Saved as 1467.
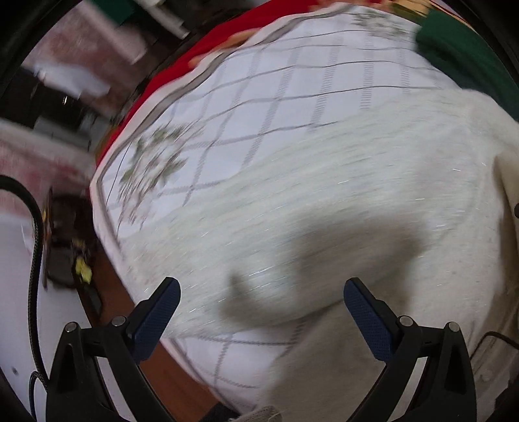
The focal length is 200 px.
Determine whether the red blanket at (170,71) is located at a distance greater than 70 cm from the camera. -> No
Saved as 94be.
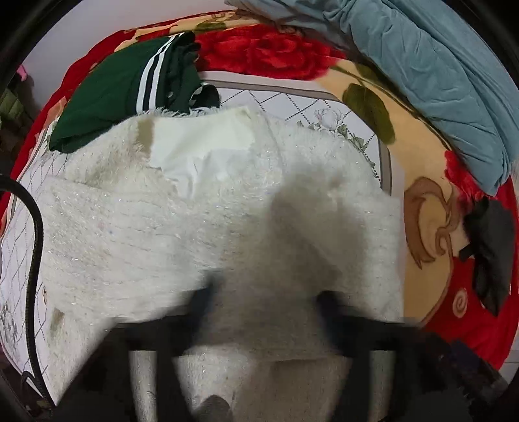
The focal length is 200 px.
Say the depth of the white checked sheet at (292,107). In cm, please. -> 30.1
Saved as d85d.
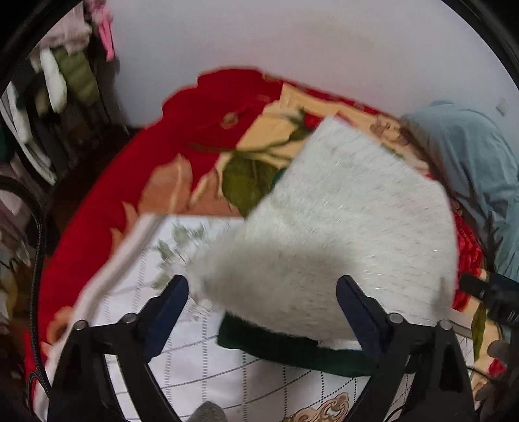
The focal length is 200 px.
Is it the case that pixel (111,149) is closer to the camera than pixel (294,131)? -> No
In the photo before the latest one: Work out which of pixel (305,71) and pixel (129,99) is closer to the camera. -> pixel (129,99)
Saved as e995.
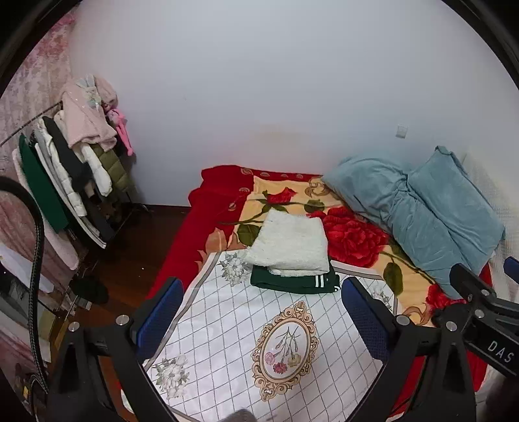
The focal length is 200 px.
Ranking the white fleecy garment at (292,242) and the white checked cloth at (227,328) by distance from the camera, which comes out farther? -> white fleecy garment
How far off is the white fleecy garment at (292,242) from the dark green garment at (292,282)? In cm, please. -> 15.3
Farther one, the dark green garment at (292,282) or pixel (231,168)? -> pixel (231,168)
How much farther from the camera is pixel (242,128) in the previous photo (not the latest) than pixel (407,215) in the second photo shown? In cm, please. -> 23.6
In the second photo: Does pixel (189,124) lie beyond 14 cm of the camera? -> Yes
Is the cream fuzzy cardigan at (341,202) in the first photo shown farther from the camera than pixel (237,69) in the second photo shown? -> No
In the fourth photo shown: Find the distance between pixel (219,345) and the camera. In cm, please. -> 57.0
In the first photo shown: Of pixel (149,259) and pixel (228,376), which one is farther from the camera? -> pixel (149,259)
